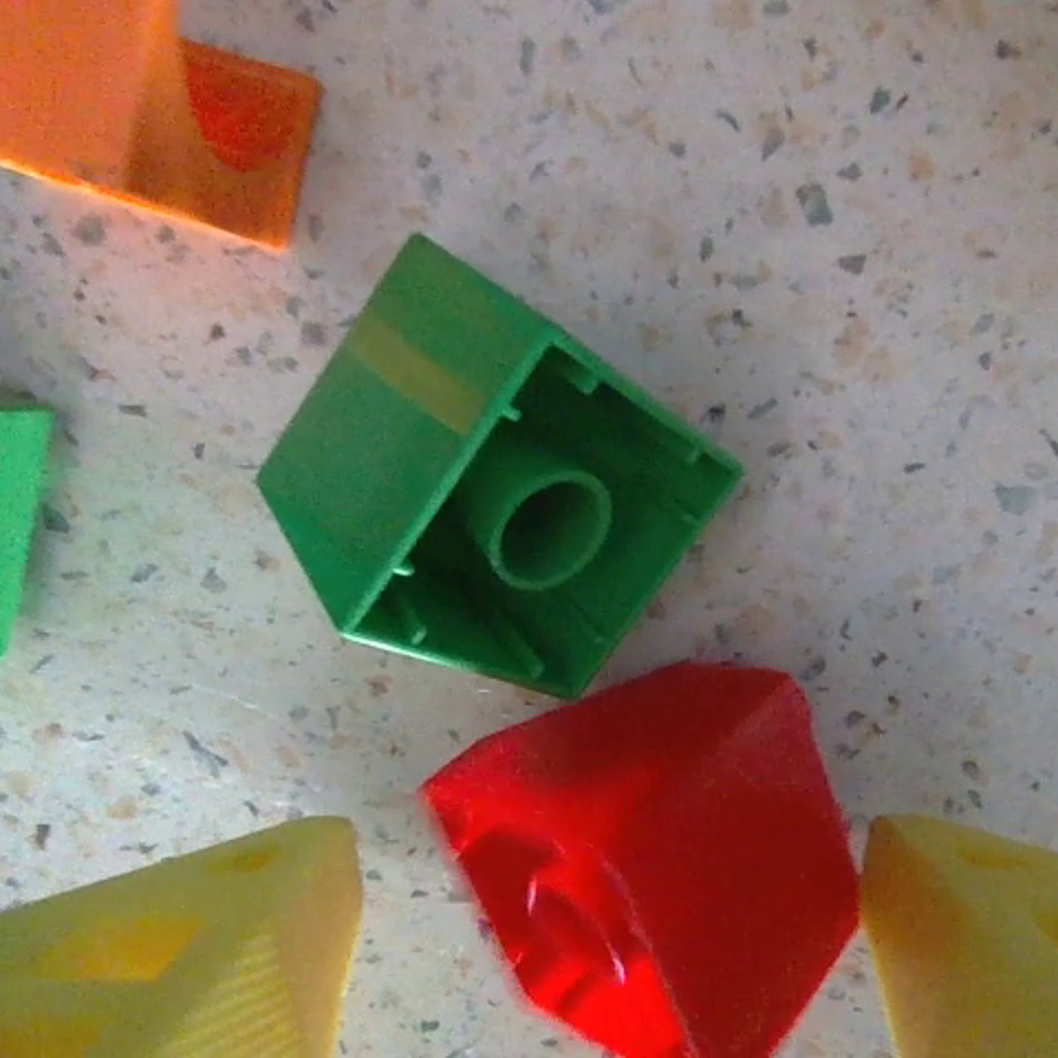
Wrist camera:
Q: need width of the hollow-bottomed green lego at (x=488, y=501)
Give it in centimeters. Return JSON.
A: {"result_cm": 4.1}
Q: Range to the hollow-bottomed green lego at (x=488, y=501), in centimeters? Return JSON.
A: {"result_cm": 7.9}
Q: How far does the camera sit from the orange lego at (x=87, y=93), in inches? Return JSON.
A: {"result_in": 2.6}
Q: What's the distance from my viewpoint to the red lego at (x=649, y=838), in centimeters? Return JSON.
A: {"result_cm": 7.8}
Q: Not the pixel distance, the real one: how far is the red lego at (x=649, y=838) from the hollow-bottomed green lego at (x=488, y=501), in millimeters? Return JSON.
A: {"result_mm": 34}
